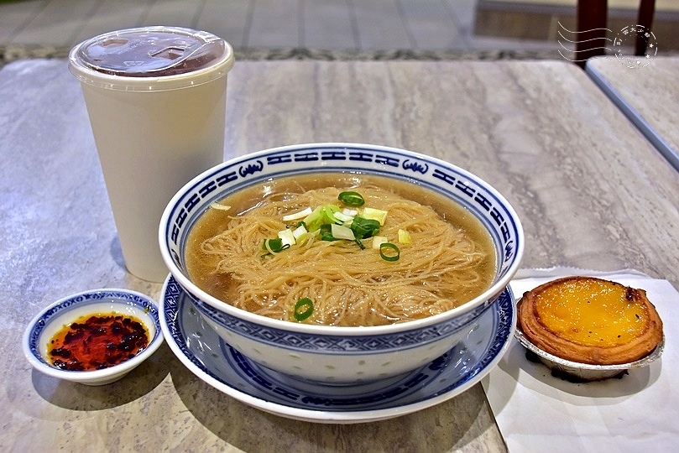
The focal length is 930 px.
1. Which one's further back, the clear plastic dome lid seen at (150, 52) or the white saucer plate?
clear plastic dome lid
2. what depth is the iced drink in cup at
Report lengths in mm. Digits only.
517
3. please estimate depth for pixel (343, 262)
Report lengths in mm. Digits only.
489
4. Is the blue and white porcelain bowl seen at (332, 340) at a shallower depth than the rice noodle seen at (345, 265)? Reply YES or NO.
YES
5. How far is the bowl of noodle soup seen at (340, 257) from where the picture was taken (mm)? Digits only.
493
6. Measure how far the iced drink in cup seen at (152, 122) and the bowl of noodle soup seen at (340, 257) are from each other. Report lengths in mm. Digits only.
130
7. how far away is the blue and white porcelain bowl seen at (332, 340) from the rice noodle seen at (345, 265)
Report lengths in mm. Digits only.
80
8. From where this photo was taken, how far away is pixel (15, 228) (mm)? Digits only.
616
